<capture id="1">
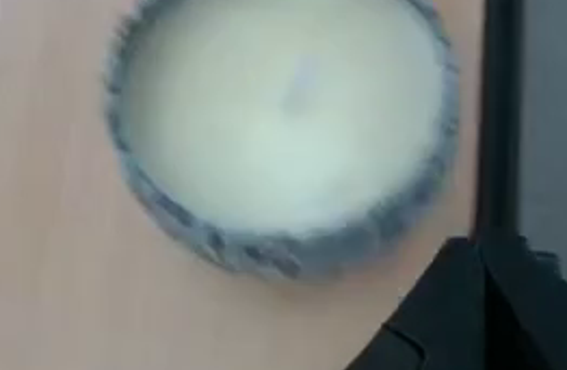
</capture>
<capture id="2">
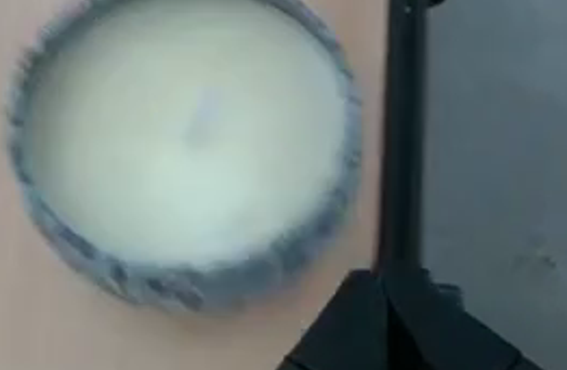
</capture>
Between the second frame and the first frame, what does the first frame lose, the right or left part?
Right
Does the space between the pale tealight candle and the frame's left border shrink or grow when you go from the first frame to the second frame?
Shrink
